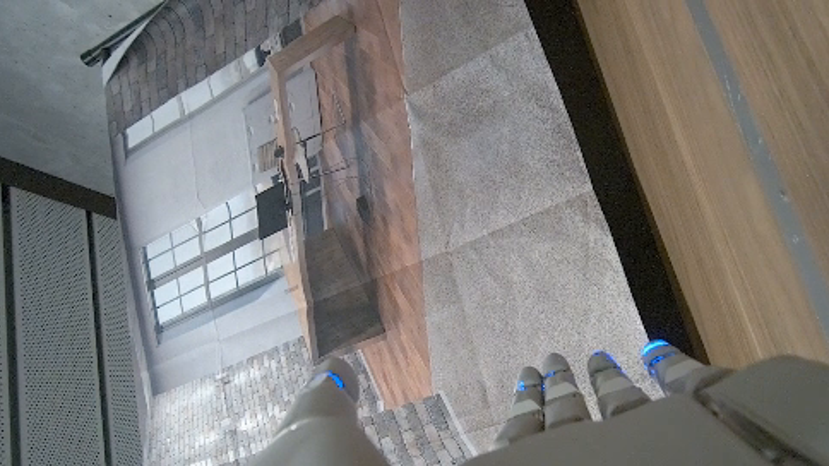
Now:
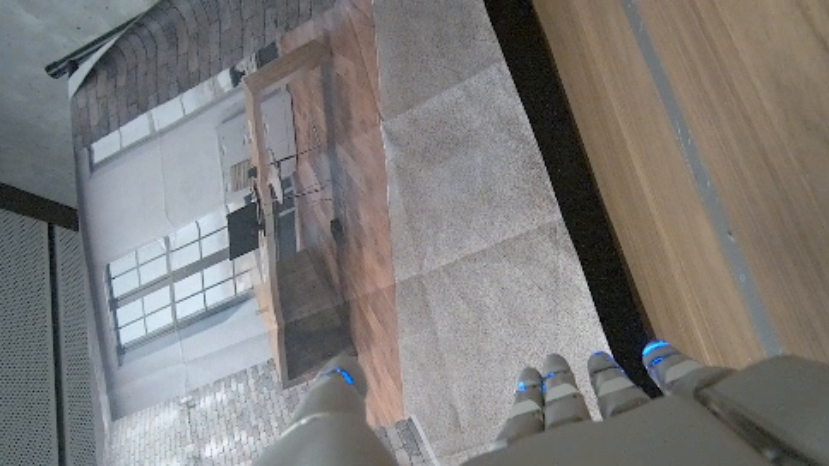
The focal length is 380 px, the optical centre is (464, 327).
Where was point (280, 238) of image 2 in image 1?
[307, 218]
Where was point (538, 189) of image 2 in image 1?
[568, 160]
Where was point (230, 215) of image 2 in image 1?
[258, 195]
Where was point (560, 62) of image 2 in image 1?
[592, 26]
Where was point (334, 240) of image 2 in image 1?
[360, 218]
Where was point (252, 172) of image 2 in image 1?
[279, 152]
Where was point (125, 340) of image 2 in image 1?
[163, 319]
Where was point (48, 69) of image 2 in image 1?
[83, 57]
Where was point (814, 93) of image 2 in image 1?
out of view
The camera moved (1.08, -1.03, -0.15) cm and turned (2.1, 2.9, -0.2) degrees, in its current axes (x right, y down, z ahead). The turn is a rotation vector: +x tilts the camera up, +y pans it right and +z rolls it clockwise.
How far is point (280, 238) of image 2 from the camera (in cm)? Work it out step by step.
In image 1: (307, 218)
Lens distortion: small, but non-square pixels can throw off triangulation
Estimated depth ≈ 57.9 cm
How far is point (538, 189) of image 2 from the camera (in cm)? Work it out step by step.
In image 1: (568, 160)
Lens distortion: small, but non-square pixels can throw off triangulation
Estimated depth ≈ 49.0 cm
